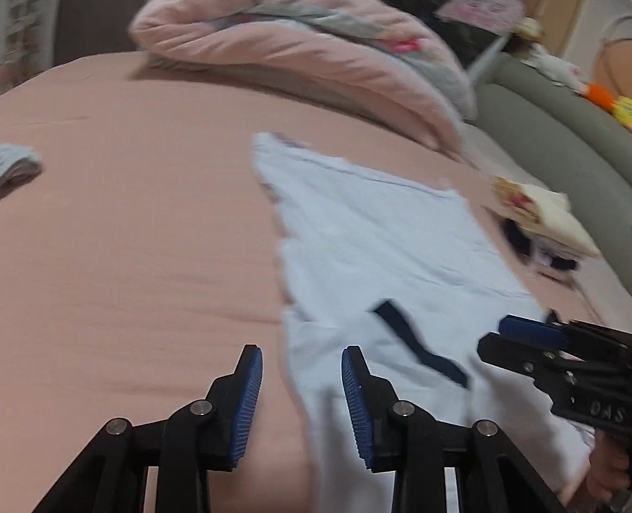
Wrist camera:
Question: Do you think the surface at (320, 381) or the surface at (202, 57) is closer to the camera? Tell me briefly.
Answer: The surface at (320, 381), I think.

Question: Report the depth value at the surface at (524, 311). Tell me briefly.
Answer: The depth is 29.5 centimeters.

Question: Find which of the surface at (110, 104) and the surface at (384, 320) lies farther from the camera. Tell me briefly.
Answer: The surface at (110, 104).

